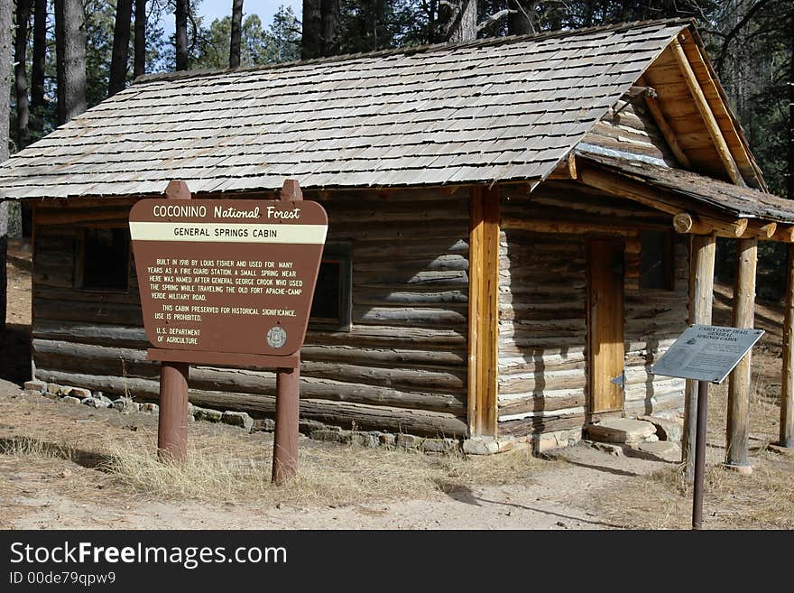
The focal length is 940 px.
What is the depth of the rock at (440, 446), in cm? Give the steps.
Opposite edges: (421, 445), (458, 445)
Actual size ≈ 38.8 cm
Size in pixels = 458 - 421 = 37 px
Depth = focal length * actual size / size in pixels = 940 * 38.8 / 37 = 985.7 cm
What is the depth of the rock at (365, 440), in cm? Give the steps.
Opposite edges: (351, 437), (379, 442)
Actual size ≈ 31.2 cm
Size in pixels = sqrt((379 - 351)^2 + (442 - 437)^2) = 28 px
Depth = focal length * actual size / size in pixels = 940 * 31.2 / 28 = 1047.4 cm
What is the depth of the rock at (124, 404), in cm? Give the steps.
Opposite edges: (110, 403), (138, 409)
Actual size ≈ 38.3 cm
Size in pixels = sqrt((138 - 110)^2 + (409 - 403)^2) = 29 px
Depth = focal length * actual size / size in pixels = 940 * 38.3 / 29 = 1241.4 cm
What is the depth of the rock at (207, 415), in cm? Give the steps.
Opposite edges: (192, 413), (222, 417)
Actual size ≈ 37.7 cm
Size in pixels = sqrt((222 - 192)^2 + (417 - 413)^2) = 30 px
Depth = focal length * actual size / size in pixels = 940 * 37.7 / 30 = 1181.3 cm
